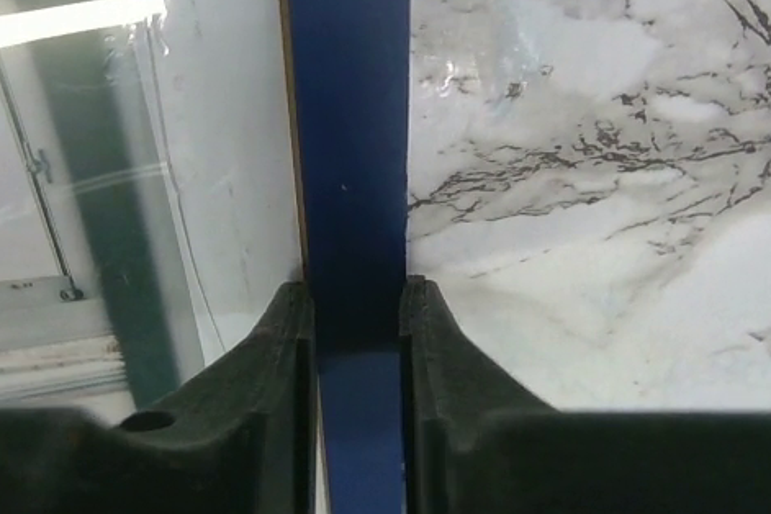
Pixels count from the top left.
Find the navy rail and give the pixel. Not visible? Then just say 'NOT_FOUND'. -> (342, 61)
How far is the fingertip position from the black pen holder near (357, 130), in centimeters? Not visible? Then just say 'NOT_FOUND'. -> NOT_FOUND
